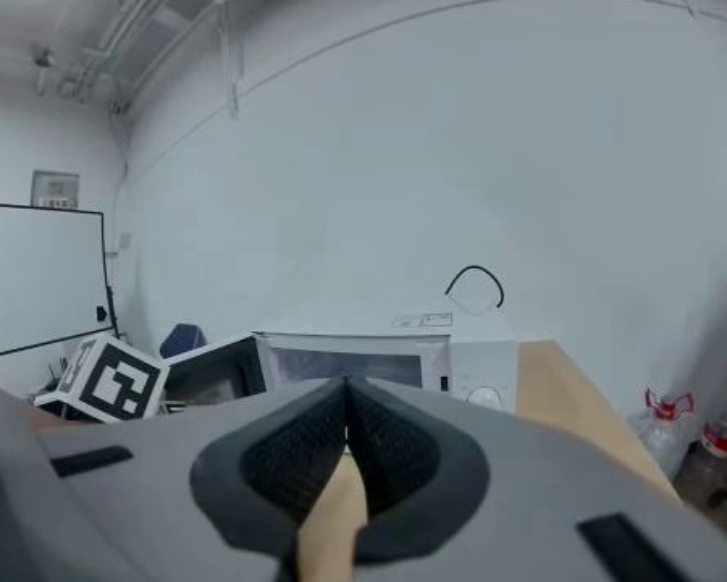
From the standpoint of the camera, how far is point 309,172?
35.59 inches

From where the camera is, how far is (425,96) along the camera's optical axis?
27.50 inches

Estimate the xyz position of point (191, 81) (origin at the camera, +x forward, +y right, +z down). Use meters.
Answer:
(1.068, -1.185, -1.393)

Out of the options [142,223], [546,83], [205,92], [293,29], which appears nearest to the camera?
[546,83]

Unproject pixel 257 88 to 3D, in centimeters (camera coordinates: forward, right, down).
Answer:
(91.4, -53.8, -101.5)

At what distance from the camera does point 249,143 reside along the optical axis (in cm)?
98.1

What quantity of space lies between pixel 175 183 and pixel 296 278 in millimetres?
1146

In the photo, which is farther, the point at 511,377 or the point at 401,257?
the point at 401,257

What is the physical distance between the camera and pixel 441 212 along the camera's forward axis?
30.33 inches

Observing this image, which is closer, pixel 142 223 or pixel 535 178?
pixel 535 178

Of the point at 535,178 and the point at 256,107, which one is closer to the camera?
the point at 535,178

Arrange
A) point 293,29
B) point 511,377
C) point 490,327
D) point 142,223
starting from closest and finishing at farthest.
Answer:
point 511,377 → point 490,327 → point 293,29 → point 142,223

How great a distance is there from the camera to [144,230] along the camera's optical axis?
1.45 meters

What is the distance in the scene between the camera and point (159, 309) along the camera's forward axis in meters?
1.50

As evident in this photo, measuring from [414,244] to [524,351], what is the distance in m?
0.49

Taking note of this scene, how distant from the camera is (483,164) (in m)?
0.69

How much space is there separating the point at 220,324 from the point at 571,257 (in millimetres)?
1604

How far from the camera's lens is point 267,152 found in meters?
0.96

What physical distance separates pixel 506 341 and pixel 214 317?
142.2 centimetres

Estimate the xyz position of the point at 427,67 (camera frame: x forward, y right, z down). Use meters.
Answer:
(0.668, 0.252, -0.817)

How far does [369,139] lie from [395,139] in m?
0.10

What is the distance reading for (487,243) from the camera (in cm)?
74.2

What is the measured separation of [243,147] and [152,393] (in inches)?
48.66
